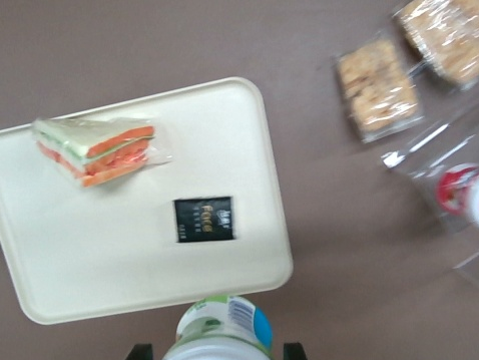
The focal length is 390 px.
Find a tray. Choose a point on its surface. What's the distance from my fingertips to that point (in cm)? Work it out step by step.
Where the fingertips would meet: at (220, 358), depth ≈ 15.5 cm
Tray: at (92, 252), depth ≈ 51.8 cm
Ahead = object depth - fingertip depth = 51.8 - 15.5 = 36.3 cm
Right of the fingertips ≈ -19.5 cm
Down from the fingertips ≈ -1.7 cm
Straight-line distance = sqrt(ahead^2 + right^2 + down^2) = sqrt(36.3^2 + (-19.5)^2 + (-1.7)^2) = 41.2 cm
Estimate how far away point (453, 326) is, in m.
0.500
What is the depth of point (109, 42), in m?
0.465
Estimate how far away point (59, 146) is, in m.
0.416
